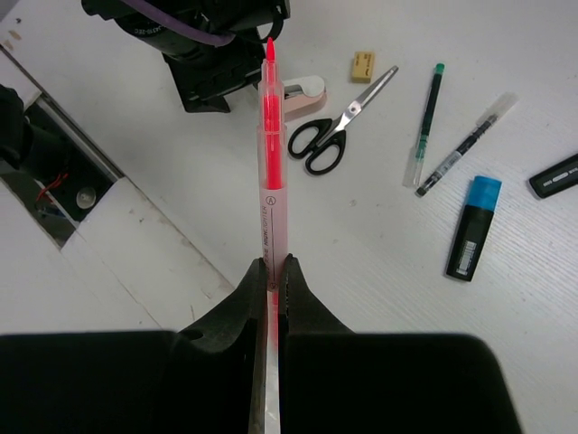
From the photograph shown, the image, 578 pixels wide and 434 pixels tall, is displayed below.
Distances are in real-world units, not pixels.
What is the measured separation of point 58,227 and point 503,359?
546 mm

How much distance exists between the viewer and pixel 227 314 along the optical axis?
0.287 feet

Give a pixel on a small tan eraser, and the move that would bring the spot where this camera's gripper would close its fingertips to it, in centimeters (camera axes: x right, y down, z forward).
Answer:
[363, 66], offset (8.8, -19.3, 25.6)

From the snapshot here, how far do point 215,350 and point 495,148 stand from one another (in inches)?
15.90

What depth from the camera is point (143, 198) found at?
45.2cm

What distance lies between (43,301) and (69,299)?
3.9 cm

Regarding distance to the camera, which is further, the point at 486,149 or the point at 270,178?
the point at 486,149

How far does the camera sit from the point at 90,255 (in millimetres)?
455

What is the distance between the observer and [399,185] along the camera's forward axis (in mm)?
383

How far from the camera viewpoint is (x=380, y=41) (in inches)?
16.43

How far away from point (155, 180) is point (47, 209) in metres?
0.169

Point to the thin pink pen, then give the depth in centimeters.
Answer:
(272, 173), 12.0 centimeters

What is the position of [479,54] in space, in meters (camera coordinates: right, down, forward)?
(0.208, -0.181, 0.389)

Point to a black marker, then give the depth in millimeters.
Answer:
[555, 176], 338 millimeters

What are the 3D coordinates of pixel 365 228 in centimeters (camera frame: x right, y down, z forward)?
(8.0, 1.0, 38.3)

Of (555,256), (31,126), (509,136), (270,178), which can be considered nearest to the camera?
(270,178)

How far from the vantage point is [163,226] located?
0.439 m

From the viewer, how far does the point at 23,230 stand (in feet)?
1.601

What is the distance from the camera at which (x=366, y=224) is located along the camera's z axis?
0.383 meters

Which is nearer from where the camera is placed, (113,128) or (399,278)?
(399,278)

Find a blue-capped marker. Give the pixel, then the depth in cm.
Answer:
(471, 237), 34.5 cm

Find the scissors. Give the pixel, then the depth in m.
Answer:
(330, 136), 0.407 m
